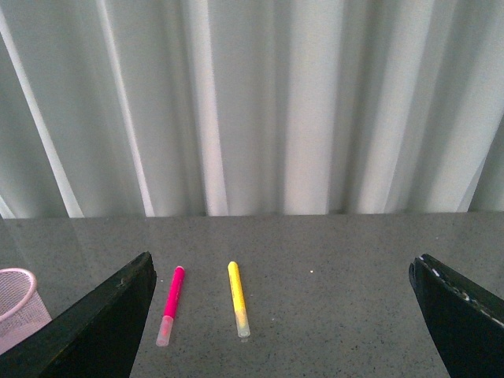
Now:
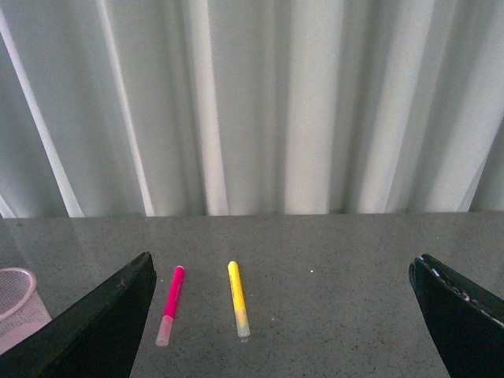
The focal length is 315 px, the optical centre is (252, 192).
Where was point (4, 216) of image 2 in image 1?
[4, 217]
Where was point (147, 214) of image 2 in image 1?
[147, 214]
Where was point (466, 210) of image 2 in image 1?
[465, 210]
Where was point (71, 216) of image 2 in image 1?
[71, 216]
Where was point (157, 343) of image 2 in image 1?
[158, 343]
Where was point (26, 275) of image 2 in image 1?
[26, 275]
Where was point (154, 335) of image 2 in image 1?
[154, 336]
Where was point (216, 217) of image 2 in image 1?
[216, 218]
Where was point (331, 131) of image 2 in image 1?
[331, 132]
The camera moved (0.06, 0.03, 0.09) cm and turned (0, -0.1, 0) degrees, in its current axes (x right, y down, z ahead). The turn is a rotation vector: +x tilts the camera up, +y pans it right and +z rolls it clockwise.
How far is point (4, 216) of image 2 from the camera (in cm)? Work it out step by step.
In image 1: (4, 217)
Lens distortion: small
With the camera's turn undone = (4, 217) rotated by (0, 0.1, 0) degrees = (5, 217)
Disparity in x = 5 - 4 = 1 px, too small to triangulate
Depth by eye ≈ 67.9 cm
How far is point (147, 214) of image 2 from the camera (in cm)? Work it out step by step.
In image 1: (147, 214)
Lens distortion: small
With the camera's turn undone = (147, 214) rotated by (0, 0.1, 0) degrees = (148, 214)
Disparity in x = 148 - 147 = 1 px, too small to triangulate
Depth by eye ≈ 66.7 cm
